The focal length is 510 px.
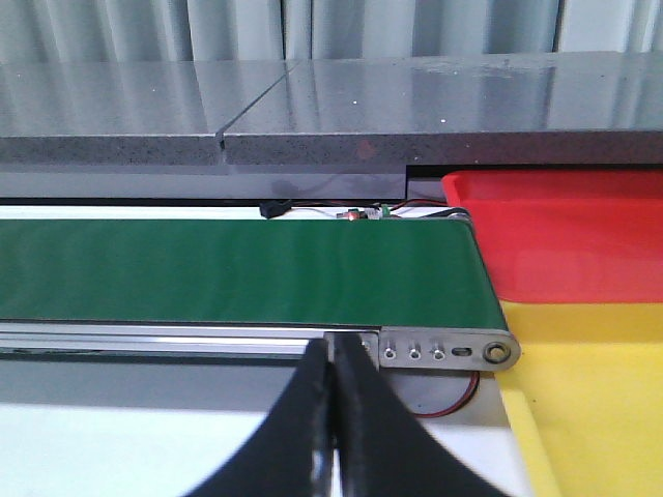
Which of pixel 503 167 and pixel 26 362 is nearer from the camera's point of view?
pixel 26 362

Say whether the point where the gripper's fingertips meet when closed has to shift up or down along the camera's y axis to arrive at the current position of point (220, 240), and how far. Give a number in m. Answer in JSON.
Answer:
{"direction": "up", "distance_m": 0.028}

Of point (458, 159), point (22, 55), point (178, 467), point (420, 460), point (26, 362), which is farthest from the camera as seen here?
point (22, 55)

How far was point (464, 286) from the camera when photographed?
0.340 m

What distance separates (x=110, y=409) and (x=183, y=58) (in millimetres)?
1063

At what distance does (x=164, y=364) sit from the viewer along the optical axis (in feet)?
1.276

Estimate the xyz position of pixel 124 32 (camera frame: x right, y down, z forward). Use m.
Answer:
(-0.471, -0.473, 1.193)

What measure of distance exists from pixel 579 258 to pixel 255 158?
370 millimetres

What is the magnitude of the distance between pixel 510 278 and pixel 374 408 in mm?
413

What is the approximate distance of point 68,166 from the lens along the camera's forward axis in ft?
2.115

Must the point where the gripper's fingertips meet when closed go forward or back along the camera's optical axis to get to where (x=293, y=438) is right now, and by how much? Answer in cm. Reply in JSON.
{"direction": "back", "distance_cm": 4.3}

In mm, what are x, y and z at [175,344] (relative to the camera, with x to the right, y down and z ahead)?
(-95, 67, 320)

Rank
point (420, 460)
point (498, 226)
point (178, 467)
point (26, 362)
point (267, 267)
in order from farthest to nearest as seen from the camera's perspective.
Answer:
1. point (498, 226)
2. point (26, 362)
3. point (267, 267)
4. point (178, 467)
5. point (420, 460)

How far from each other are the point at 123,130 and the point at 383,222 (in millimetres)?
376

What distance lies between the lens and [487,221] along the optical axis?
564 mm

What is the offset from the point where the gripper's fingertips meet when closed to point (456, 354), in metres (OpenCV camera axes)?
(0.073, 0.038, 0.186)

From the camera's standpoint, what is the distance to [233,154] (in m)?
0.618

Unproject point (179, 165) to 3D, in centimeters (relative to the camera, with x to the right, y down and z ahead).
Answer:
(-18.2, -8.7, 62.7)

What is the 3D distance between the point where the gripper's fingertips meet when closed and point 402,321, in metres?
0.199

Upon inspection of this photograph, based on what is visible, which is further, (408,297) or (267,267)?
(267,267)

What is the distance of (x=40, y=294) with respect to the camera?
1.163 ft

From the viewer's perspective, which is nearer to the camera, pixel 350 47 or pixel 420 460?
pixel 420 460

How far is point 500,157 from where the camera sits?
58.5cm

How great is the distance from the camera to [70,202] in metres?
0.675

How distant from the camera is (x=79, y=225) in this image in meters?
0.454

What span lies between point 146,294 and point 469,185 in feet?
1.305

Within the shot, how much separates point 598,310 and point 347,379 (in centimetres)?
35.2
